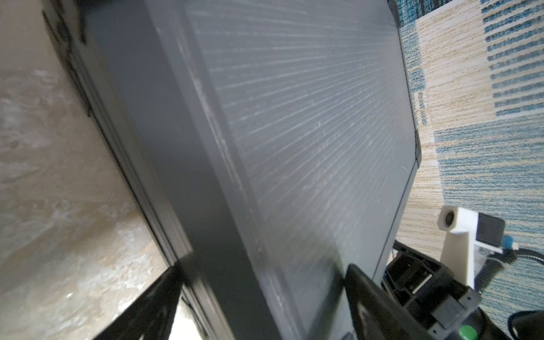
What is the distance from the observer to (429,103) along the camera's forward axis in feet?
1.27

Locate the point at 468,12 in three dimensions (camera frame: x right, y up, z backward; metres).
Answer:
(0.357, 0.247, -0.329)

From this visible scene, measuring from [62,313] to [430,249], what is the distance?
597 mm

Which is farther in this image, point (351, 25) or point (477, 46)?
point (477, 46)

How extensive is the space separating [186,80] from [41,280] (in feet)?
0.40

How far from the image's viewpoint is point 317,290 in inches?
3.24

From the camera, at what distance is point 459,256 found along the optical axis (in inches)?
8.76

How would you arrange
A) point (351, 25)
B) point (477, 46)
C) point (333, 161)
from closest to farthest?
point (333, 161) < point (351, 25) < point (477, 46)

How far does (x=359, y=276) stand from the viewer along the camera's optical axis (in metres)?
0.08

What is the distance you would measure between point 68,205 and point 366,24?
0.797 feet

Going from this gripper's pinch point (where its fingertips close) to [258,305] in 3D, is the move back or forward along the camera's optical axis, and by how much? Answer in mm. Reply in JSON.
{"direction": "back", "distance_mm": 30}

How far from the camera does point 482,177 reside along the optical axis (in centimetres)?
35.4

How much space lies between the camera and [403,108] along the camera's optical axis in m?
0.24

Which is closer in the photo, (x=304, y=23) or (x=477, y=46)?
(x=304, y=23)

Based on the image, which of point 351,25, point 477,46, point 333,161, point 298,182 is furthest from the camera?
point 477,46

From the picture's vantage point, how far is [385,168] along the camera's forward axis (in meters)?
0.16

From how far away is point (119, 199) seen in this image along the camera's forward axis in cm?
11.4

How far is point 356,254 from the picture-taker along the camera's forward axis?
107 millimetres

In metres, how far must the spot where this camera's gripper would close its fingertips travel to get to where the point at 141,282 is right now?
0.08

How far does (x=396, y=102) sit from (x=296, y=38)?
7.42 inches

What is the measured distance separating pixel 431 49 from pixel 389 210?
401 millimetres

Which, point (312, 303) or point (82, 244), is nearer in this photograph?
point (312, 303)

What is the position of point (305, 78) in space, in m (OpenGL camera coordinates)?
(0.018, 0.036, -0.084)

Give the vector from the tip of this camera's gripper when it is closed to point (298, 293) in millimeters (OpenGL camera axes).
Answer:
(14, 3, 20)

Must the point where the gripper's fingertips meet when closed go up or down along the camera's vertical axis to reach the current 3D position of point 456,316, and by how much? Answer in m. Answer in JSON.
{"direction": "down", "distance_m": 0.093}

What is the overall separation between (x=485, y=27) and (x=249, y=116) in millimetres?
502

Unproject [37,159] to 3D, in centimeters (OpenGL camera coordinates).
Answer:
(-11.4, 0.3, -9.6)
